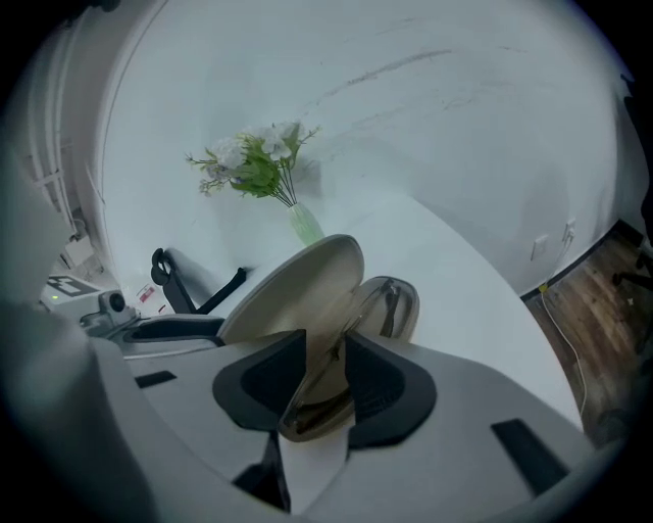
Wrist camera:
How far are the surface at [467, 245] and the surface at [420, 232] from each other? (in millimetres)
Answer: 82 millimetres
How far are the surface at [244, 193] and the surface at [370, 143] from each other? (in millimetres)
Answer: 374 millimetres
How far are the surface at [248, 215] and the surface at [227, 264] from each other? (in millimetres)
Answer: 273 millimetres
Going by depth from the camera, is the surface at [417, 251] the nearer one relative to the surface at [227, 264]? True or false?
Answer: true
hey which is further back, the surface at [244, 193] or the surface at [420, 232]
Answer: the surface at [244, 193]
In this picture, how far from the camera is the surface at [370, 143]? (in millimetres)
Answer: 300 millimetres
What depth would a depth sensor at the camera report for the surface at [467, 245]? (in millimetres)
Answer: 156 millimetres
